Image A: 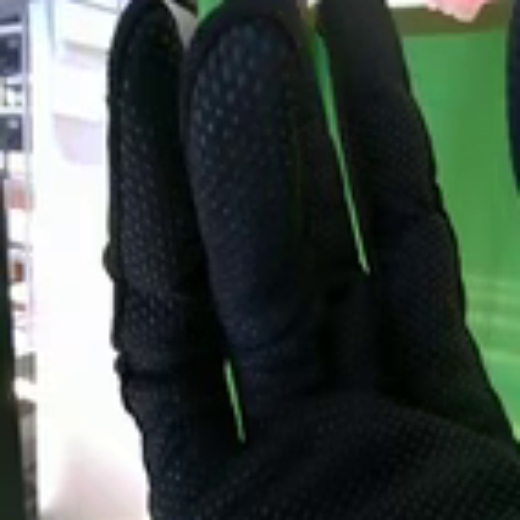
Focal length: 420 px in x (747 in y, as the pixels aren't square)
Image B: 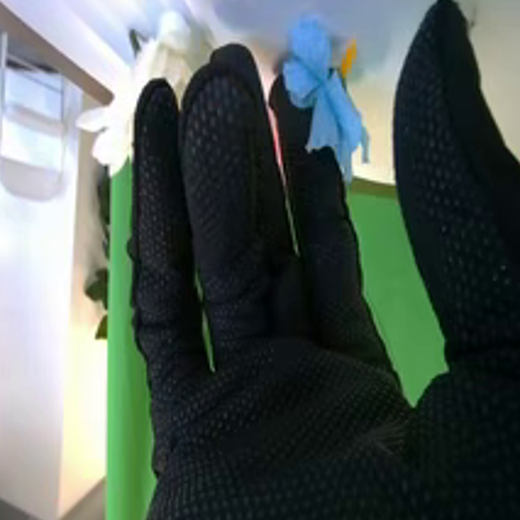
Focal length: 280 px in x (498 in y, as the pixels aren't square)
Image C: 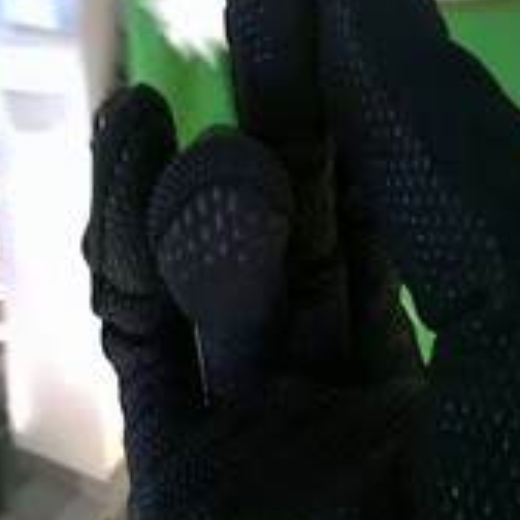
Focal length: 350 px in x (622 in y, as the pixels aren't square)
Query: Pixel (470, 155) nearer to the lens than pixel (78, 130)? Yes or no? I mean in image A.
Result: Yes
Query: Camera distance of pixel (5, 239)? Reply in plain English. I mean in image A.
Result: About 63.5 centimetres from the camera.
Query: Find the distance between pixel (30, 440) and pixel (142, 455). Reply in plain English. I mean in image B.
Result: Roughly 266.5 centimetres.
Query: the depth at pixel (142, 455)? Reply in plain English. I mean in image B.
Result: That's 84.3 centimetres.
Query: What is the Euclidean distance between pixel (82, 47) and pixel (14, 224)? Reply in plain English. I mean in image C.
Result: Best guess: 115.6 centimetres.
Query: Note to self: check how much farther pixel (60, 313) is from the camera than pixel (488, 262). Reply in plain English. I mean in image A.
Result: That's about 275.4 centimetres.
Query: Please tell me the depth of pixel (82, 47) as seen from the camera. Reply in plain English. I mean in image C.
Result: The camera is 268.5 centimetres from pixel (82, 47).
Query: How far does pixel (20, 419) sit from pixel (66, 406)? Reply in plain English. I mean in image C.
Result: They're about 54.8 centimetres apart.
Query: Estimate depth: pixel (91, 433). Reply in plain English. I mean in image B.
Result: The camera is 296.1 centimetres from pixel (91, 433).
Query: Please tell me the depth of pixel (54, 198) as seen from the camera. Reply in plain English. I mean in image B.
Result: The depth is 264.2 centimetres.
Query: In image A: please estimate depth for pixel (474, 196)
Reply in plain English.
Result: The depth is 65.1 centimetres.
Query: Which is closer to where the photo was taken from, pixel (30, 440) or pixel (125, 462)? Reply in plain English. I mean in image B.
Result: Pixel (125, 462) is nearer.
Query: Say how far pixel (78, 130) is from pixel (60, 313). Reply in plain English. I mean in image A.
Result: Around 90.1 centimetres, point to point.
